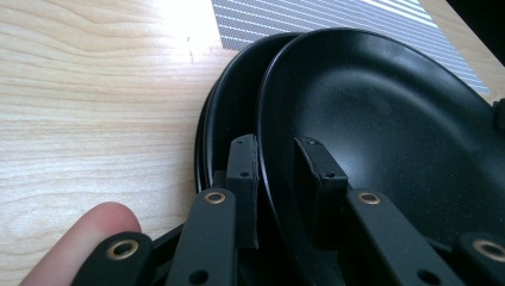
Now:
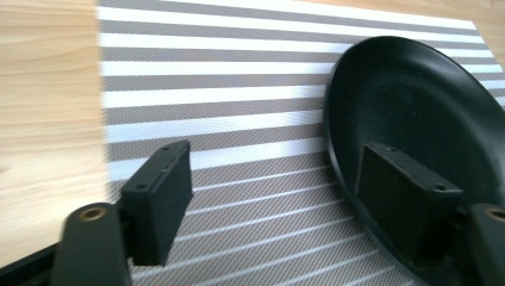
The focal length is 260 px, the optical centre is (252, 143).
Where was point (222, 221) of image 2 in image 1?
out of view
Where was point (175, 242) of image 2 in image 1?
out of view
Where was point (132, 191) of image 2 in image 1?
on the gripper
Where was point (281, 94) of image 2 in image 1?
out of view
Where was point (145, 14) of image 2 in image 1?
out of view
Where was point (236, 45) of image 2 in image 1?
out of view
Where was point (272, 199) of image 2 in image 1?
out of view
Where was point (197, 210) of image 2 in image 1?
out of view
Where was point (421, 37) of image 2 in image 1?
out of view
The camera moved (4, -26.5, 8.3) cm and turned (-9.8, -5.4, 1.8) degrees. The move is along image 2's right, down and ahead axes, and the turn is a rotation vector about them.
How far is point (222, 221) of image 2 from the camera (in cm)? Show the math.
In image 1: out of view, so can't triangulate
Depth by eye ≈ 15.4 cm
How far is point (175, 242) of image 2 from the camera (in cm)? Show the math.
In image 1: out of view, so can't triangulate
Depth by eye ≈ 14.2 cm
